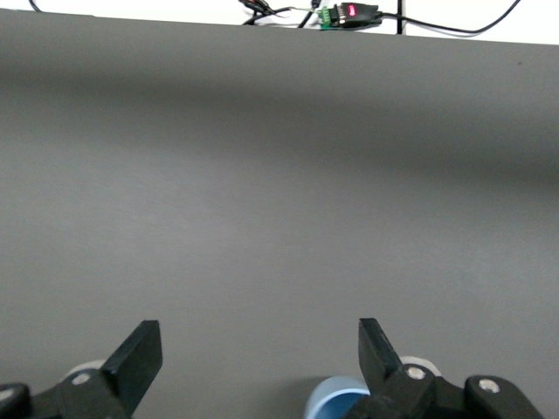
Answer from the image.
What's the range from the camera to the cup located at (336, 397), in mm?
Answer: The depth is 304mm.
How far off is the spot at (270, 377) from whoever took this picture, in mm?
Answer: Close to 364mm.
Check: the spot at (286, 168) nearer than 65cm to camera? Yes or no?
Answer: yes
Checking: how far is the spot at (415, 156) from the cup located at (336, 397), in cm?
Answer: Around 28.9cm.
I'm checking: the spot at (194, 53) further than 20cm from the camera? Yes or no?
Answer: yes
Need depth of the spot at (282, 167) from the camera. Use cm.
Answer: Somewhere near 42.5cm.
